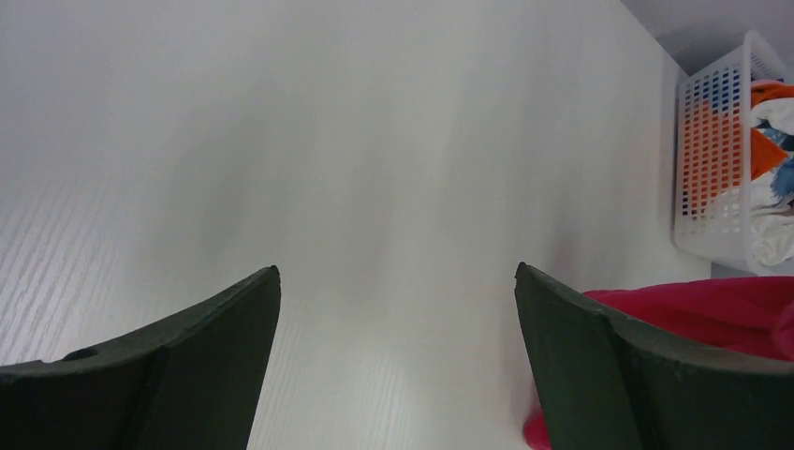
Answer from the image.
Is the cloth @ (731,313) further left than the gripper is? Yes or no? no
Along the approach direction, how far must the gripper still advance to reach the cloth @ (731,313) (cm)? about 5 cm
